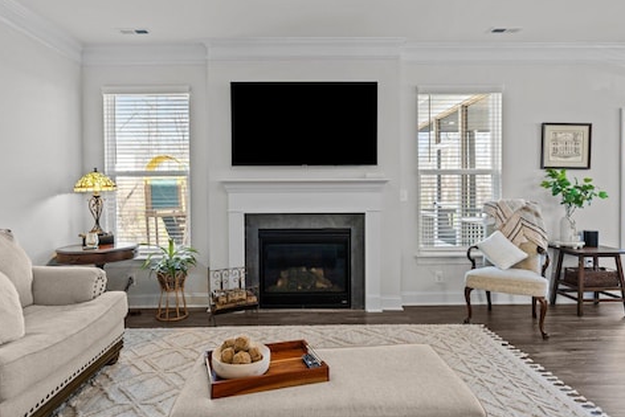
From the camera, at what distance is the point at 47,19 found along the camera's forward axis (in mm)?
3970

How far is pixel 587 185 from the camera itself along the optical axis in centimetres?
463

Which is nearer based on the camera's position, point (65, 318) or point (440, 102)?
point (65, 318)

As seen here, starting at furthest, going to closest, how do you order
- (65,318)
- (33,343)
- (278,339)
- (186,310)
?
1. (186,310)
2. (278,339)
3. (65,318)
4. (33,343)

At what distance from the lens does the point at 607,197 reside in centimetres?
490

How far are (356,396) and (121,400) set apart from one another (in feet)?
5.24

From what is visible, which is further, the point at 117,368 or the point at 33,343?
the point at 117,368

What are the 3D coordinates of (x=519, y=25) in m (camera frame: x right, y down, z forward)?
(1.86, -1.64, 4.30)

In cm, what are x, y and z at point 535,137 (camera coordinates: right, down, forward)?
(231, -74, 500)

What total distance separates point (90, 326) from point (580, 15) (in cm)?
441

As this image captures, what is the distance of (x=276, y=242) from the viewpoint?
4.78 metres

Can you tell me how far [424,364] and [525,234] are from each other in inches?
109

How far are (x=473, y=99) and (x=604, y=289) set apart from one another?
2.20 metres

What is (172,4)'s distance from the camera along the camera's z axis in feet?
12.1

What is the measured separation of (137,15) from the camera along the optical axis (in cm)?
390

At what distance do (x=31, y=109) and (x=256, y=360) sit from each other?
3202mm

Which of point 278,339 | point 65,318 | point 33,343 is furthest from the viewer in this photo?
point 278,339

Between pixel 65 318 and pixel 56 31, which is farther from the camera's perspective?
pixel 56 31

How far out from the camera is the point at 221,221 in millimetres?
4763

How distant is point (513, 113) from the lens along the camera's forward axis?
196 inches

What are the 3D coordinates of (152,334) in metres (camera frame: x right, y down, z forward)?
(-1.32, 1.04, 3.97)

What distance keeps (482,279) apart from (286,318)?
5.83 feet

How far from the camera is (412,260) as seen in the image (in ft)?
16.4
